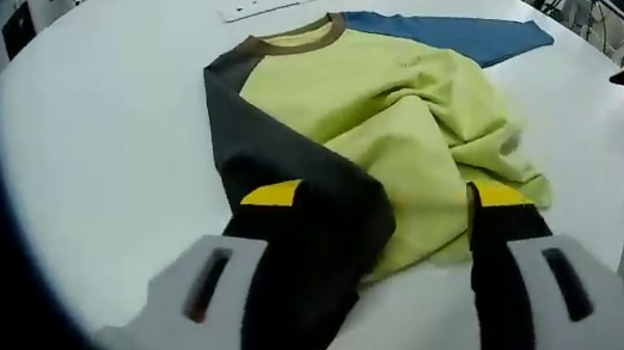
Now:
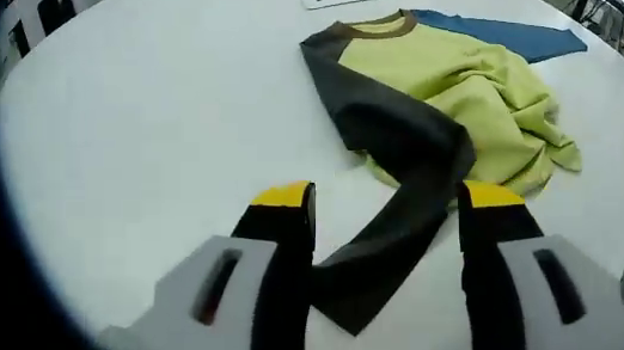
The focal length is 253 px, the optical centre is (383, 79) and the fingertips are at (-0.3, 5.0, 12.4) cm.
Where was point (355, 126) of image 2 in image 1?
[239, 186]
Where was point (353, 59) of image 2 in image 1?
[258, 85]
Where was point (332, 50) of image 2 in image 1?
[238, 75]
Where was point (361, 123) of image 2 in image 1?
[245, 183]
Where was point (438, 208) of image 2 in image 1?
[344, 289]
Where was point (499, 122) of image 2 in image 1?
[432, 170]
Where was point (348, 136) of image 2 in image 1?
[235, 196]
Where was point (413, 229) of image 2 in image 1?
[321, 314]
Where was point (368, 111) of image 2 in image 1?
[253, 166]
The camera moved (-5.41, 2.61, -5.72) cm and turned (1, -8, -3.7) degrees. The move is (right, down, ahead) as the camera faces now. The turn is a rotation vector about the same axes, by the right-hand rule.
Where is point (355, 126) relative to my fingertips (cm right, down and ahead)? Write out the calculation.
Match in image 1: (239, 186)
Lens distortion: too large to triangulate
Depth ≈ 21.0 cm
Right of the camera = (x - centre x) · depth / focal length = (355 - 383) · 21.0 / 253 = -2.3 cm
Down from the camera = (y - centre y) · depth / focal length = (126 - 79) · 21.0 / 253 = 3.9 cm
From the fingertips = (right, down, depth) - fingertips = (-2.3, 3.9, 21.0) - (-0.3, 5.0, 12.4) = (-2.0, -1.1, 8.6) cm
Is that point where the fingertips would close? no
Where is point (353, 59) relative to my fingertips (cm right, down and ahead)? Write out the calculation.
Match in image 1: (258, 85)
Lens distortion: too large to triangulate
Depth ≈ 30.4 cm
Right of the camera = (x - centre x) · depth / focal length = (353 - 383) · 30.4 / 253 = -3.6 cm
Down from the camera = (y - centre y) · depth / focal length = (59 - 79) · 30.4 / 253 = -2.4 cm
From the fingertips = (right, down, depth) - fingertips = (-3.6, -2.4, 30.4) - (-0.3, 5.0, 12.4) = (-3.3, -7.4, 18.0) cm
Is that point where the fingertips would close? no
